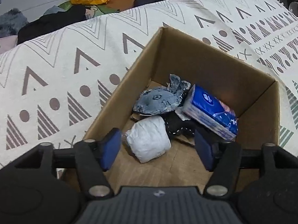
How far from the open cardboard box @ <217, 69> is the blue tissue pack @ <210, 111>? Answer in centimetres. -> 5.0 cm
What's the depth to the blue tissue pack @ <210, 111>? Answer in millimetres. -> I'd say 223 mm.
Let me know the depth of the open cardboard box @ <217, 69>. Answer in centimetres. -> Maybe 22.9 cm.
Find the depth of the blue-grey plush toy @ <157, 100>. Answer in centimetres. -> 22.7 cm from the camera.
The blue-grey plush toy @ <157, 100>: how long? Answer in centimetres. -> I'd guess 7.0 cm.
